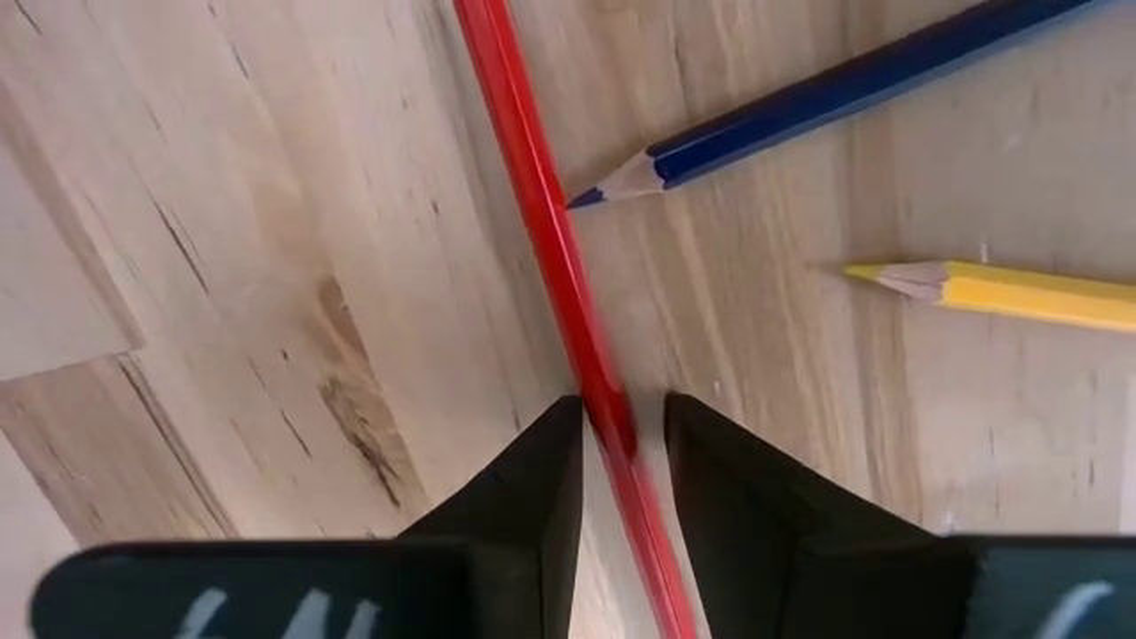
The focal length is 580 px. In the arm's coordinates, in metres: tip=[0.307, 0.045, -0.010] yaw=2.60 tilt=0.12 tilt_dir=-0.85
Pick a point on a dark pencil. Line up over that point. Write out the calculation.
Dark pencil: at (877, 77)
Going straight down, the gripper lands at: (634, 416)
Offset right in the picture ≈ 0.035 m
Offset up in the picture ≈ 0.060 m
Picture right, in the arm's axes = (cos(yaw), sin(yaw)) = (cos(2.60), sin(2.60)) = (-0.857, 0.516)
Picture up, in the arm's axes = (-sin(yaw), cos(yaw)) = (-0.516, -0.857)
Move = offset right · picture right + offset up · picture up = 0.035 · (-0.857, 0.516) + 0.060 · (-0.516, -0.857) = (-0.061, -0.033) m
Goal = tip + move = (0.307, 0.045) + (-0.061, -0.033) = (0.246, 0.012) m
Length of the move = √((-0.061)² + (-0.033)²) = 0.069 m
Lined up already (within 0.02 m)? 0.069 ≥ 0.02, so no
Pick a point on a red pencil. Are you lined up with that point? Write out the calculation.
Red pencil: at (554, 231)
Going straight down, the gripper lands at: (634, 416)
Offset right in the picture ≈ -0.014 m
Offset up in the picture ≈ 0.035 m
Picture right, in the arm's axes = (cos(yaw), sin(yaw)) = (cos(2.60), sin(2.60)) = (-0.857, 0.516)
Picture up, in the arm's axes = (-sin(yaw), cos(yaw)) = (-0.516, -0.857)
Move = offset right · picture right + offset up · picture up = -0.014 · (-0.857, 0.516) + 0.035 · (-0.516, -0.857) = (-0.006, -0.037) m
Goal = tip + move = (0.307, 0.045) + (-0.006, -0.037) = (0.301, 0.008) m
Length of the move = √((-0.006)² + (-0.037)²) = 0.037 m
Lined up (within 0.02 m)? 0.037 ≥ 0.02, so no
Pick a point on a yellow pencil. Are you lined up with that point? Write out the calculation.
Yellow pencil: at (955, 284)
Going straight down, the gripper lands at: (634, 416)
Offset right in the picture ≈ 0.053 m
Offset up in the picture ≈ 0.028 m
Picture right, in the arm's axes = (cos(yaw), sin(yaw)) = (cos(2.60), sin(2.60)) = (-0.857, 0.516)
Picture up, in the arm's axes = (-sin(yaw), cos(yaw)) = (-0.516, -0.857)
Move = offset right · picture right + offset up · picture up = 0.053 · (-0.857, 0.516) + 0.028 · (-0.516, -0.857) = (-0.060, 0.003) m
Goal = tip + move = (0.307, 0.045) + (-0.060, 0.003) = (0.247, 0.048) m
Length of the move = √((-0.060)² + 0.003²) = 0.060 m
Lined up (within 0.02 m)? 0.060 ≥ 0.02, so no
